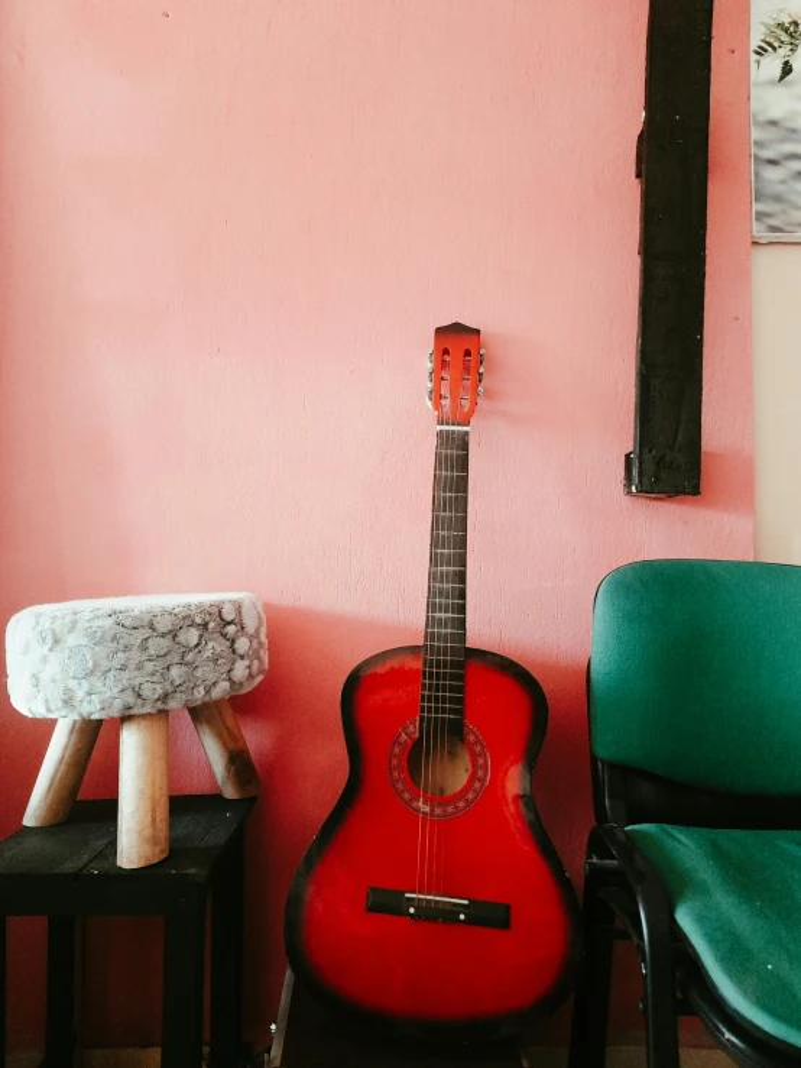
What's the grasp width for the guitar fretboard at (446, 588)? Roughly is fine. 5 cm
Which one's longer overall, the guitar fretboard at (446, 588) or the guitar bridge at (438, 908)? the guitar fretboard
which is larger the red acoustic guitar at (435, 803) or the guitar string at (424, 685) the red acoustic guitar
